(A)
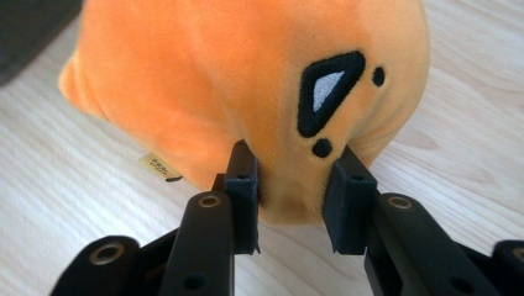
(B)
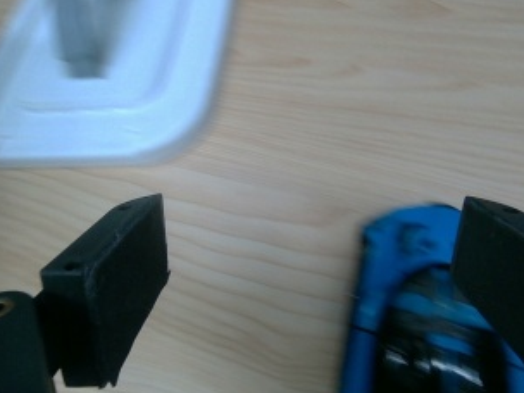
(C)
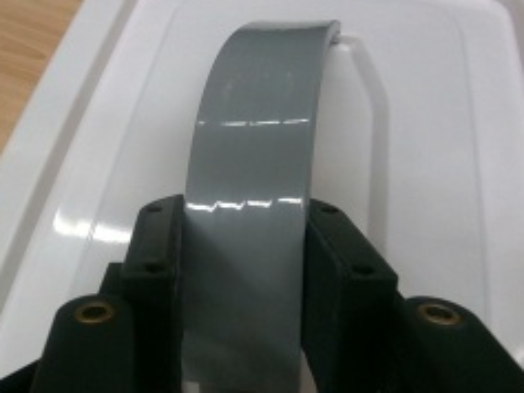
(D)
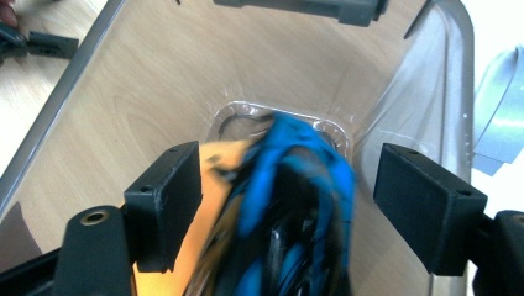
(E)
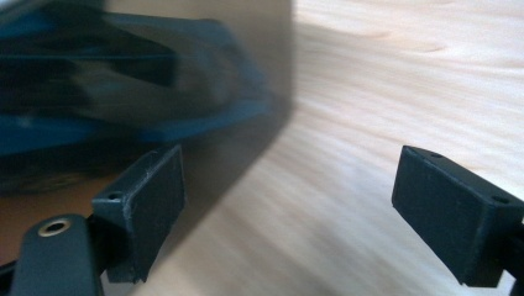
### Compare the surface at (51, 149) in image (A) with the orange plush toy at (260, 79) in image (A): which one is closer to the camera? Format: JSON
{"estimate": "orange plush toy at (260, 79) in image (A)"}

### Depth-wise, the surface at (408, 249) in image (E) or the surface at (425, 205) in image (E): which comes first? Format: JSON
{"estimate": "surface at (425, 205) in image (E)"}

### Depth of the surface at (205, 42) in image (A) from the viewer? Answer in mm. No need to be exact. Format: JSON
{"estimate_mm": 92}

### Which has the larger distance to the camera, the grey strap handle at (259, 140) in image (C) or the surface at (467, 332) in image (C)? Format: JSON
{"estimate": "grey strap handle at (259, 140) in image (C)"}

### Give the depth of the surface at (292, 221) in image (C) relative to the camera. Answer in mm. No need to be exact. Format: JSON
{"estimate_mm": 104}

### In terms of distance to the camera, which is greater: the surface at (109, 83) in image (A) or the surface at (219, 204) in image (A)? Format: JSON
{"estimate": "surface at (109, 83) in image (A)"}

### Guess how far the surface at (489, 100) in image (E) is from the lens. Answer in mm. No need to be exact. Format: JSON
{"estimate_mm": 161}

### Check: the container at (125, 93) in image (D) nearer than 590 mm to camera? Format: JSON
{"estimate": true}

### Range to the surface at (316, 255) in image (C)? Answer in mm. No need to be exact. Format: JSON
{"estimate_mm": 91}

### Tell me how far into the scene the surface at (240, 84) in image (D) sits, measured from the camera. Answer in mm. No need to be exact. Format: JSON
{"estimate_mm": 258}

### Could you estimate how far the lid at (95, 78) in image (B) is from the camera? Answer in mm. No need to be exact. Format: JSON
{"estimate_mm": 246}

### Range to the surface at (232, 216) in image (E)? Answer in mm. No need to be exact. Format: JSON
{"estimate_mm": 149}

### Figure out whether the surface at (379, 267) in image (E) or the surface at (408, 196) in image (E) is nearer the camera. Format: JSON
{"estimate": "surface at (408, 196) in image (E)"}

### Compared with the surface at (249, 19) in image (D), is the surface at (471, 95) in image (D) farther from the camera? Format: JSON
{"estimate": false}

